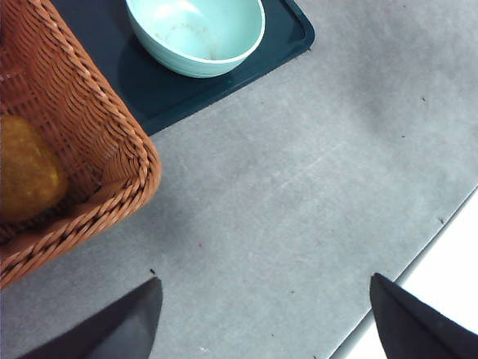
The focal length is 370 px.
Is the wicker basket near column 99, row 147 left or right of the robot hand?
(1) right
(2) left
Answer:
2
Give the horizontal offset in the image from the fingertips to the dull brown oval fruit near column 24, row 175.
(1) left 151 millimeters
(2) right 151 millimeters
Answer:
1
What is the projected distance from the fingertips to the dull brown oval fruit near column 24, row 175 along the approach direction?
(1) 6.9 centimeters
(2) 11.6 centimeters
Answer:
2
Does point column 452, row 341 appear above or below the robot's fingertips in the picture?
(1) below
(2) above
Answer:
1
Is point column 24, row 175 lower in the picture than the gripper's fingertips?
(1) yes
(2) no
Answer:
2
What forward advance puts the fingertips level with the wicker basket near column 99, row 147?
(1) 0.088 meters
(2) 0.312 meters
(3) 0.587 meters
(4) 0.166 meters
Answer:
4
